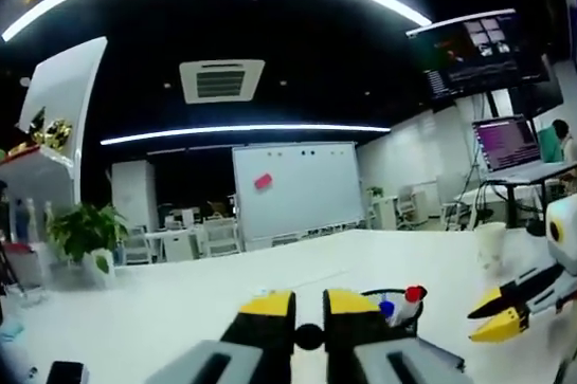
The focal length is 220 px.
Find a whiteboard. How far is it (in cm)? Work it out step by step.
Pixel: (311, 194)
Edge pixels: (291, 144), (303, 230)
Apparent size = sqrt((303 - 291)^2 + (230 - 144)^2) = 87 px
Real size ≈ 58.2 cm
Depth = focal length * real size / apparent size = 220 * 58.2 / 87 = 147.2 cm
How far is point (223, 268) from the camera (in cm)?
77.3
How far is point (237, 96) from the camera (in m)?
2.79
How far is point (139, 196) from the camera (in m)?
4.30
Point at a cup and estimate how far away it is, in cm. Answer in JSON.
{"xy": [489, 234], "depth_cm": 29.9}
